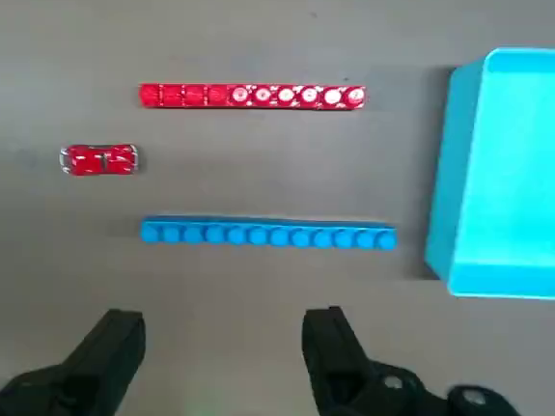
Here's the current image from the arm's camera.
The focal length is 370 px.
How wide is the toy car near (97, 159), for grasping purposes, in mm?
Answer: ~43 mm
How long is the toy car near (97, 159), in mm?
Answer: ~122 mm
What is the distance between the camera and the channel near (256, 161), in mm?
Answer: ~571 mm
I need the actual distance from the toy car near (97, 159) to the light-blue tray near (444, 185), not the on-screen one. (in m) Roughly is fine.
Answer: ~0.51 m
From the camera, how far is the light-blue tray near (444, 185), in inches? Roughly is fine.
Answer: ~21 in
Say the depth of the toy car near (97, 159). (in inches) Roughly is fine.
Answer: ~21 in
